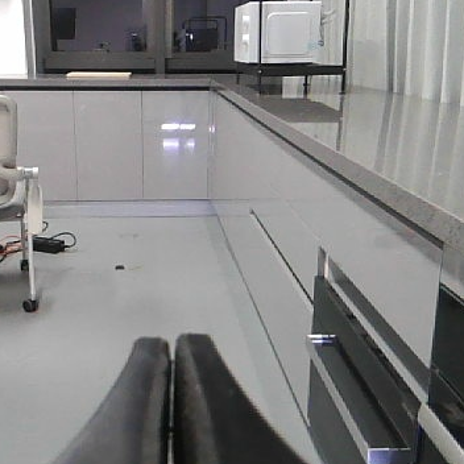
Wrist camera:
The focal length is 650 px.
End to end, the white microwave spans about 1.2 ft.
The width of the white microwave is 0.8 ft.
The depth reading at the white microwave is 8.8 ft.
